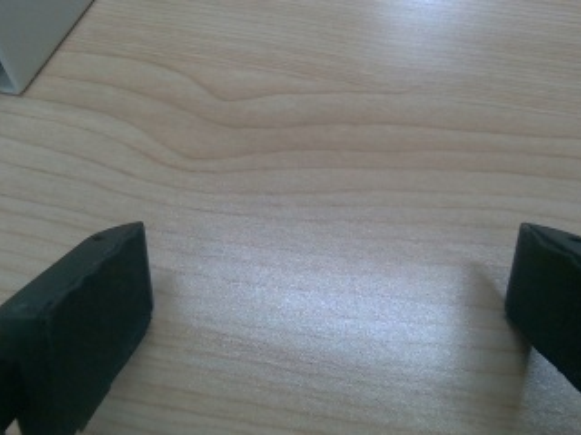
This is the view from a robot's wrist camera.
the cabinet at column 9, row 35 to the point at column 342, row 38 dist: 11 cm
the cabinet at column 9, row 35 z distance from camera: 12 cm
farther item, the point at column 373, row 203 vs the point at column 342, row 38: The point at column 342, row 38
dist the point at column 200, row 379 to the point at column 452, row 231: 8 cm
